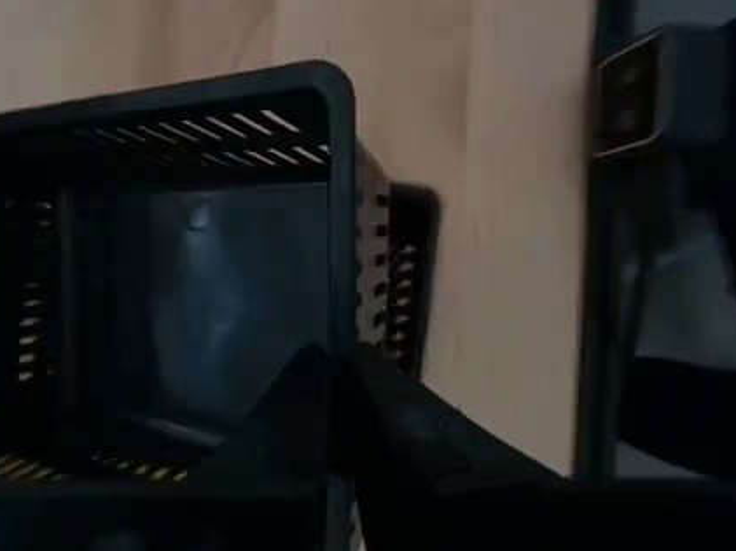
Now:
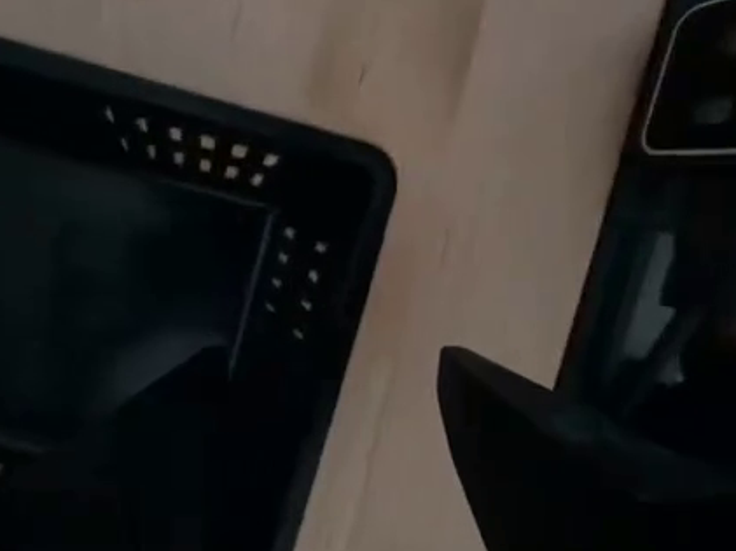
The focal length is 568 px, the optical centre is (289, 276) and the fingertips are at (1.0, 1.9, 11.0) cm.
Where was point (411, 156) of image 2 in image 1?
[443, 184]
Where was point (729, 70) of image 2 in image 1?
[629, 95]
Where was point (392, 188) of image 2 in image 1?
[440, 209]
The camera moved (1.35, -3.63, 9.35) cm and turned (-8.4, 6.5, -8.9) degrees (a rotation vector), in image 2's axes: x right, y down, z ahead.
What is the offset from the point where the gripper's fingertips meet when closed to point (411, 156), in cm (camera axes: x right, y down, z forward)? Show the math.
Same point in image 1: (443, 184)
Lens distortion: small
Without the rotation = (443, 184) rotated by (8.4, -6.5, 8.9) degrees = (398, 120)
Parallax in y = 120 − 156 = -36 px
Pixels from centre = 120 − 276 = -156 px
Depth = (focal length × move down − pixels from centre × move ahead) ÷ parallax = (568 × (-3.63) − (-156) × 9.35) ÷ (-36) = (-2061.84 − (-1458.6)) ÷ (-36) = -603.24 ÷ (-36) = 16.8 cm
Right of the camera = (x − centre x) × depth ÷ focal length = (411 − 289) × 16.8 ÷ 568 = 3.6 cm
Down from the camera = (y − centre y) × depth ÷ focal length = (156 − 276) × 16.8 ÷ 568 = -3.5 cm
From the fingertips = (right, down, depth) − fingertips = (3.6, -3.5, 16.8) − (1.0, 1.9, 11.0) = (2.6, -5.4, 5.8) cm
Would closing now pinch that exact spot? no
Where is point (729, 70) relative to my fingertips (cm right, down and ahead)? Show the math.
Same point in image 1: (629, 95)
Lens distortion: small
Without the rotation = (629, 95) rotated by (8.4, -6.5, 8.9) degrees = (591, 64)
Parallax in x = 591 − 729 = -138 px
Pixels from centre = 591 − 289 = 302 px
Depth = (focal length × move right − pixels from centre × move ahead) ÷ parallax = (568 × 1.35 − 302 × 9.35) ÷ (-138) = (766.8 − 2823.7) ÷ (-138) = -2056.9 ÷ (-138) = 14.9 cm
Right of the camera ≈ 11.7 cm
Down from the camera ≈ -5.5 cm
From the fingertips = (right, down, depth) − fingertips = (11.7, -5.5, 14.9) − (1.0, 1.9, 11.0) = (10.7, -7.4, 3.9) cm
Would closing now pinch that exact spot? no
